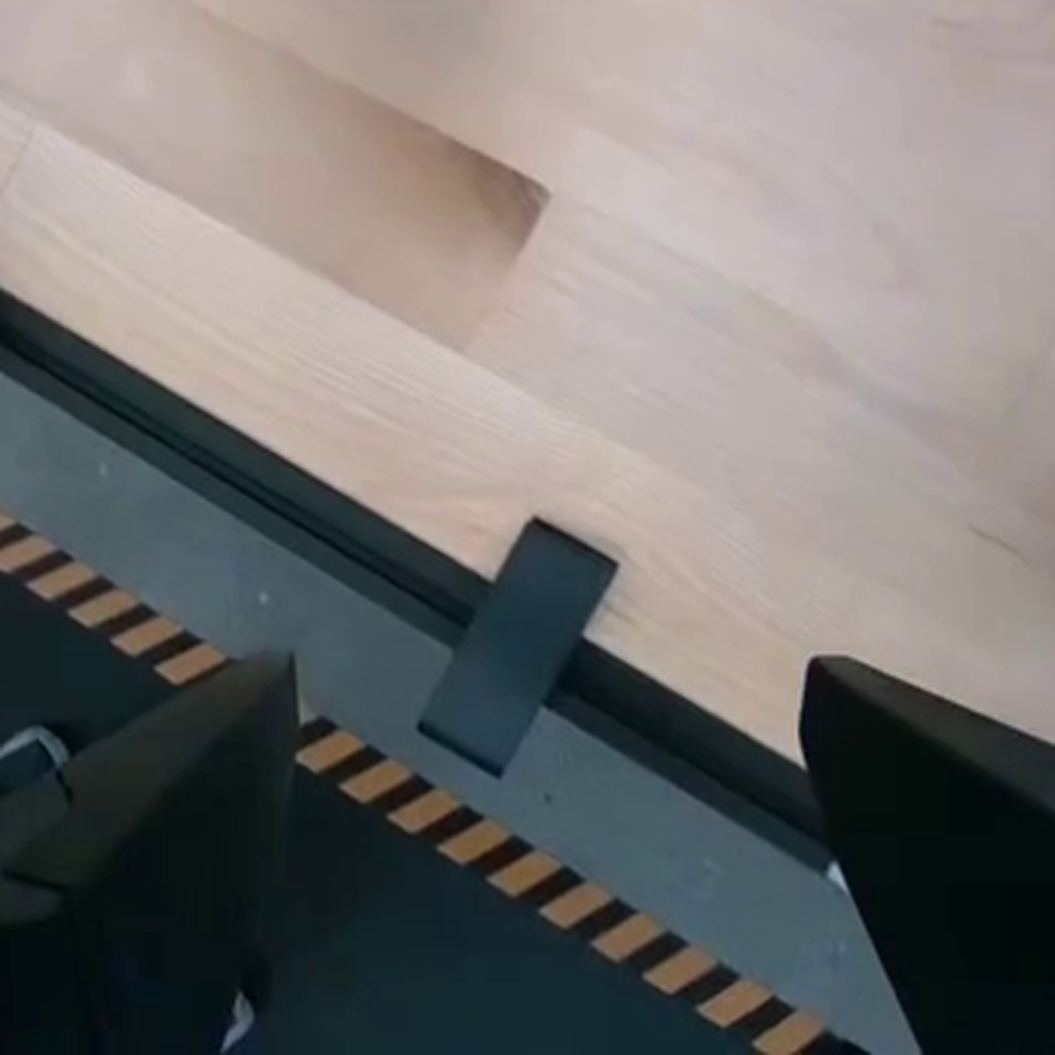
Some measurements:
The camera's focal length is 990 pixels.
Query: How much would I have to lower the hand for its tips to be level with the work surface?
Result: 5.5 inches
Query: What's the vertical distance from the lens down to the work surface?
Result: 9.8 inches
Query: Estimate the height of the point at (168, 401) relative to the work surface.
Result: 0.0 inches
